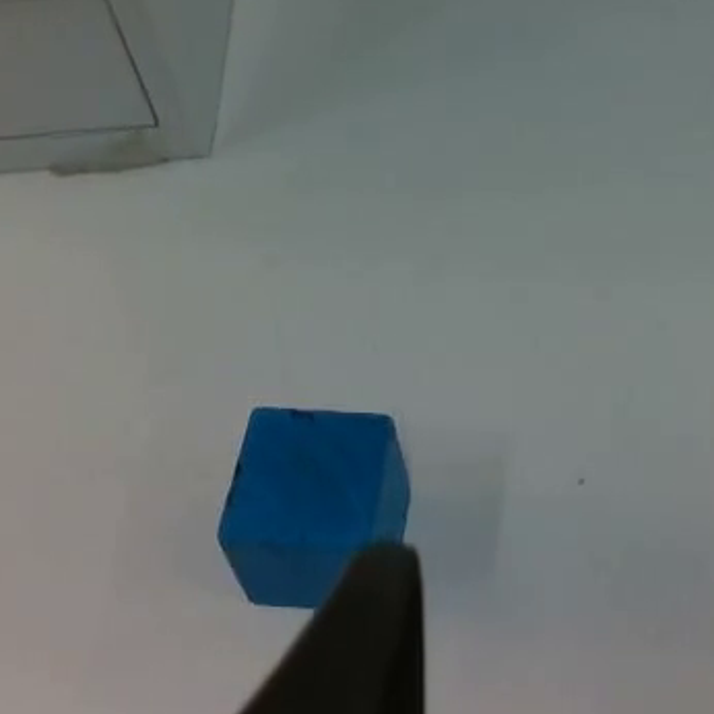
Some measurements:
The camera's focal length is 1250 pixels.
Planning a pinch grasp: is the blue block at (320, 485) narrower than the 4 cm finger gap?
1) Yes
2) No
2
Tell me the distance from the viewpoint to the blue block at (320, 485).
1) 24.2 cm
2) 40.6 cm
2
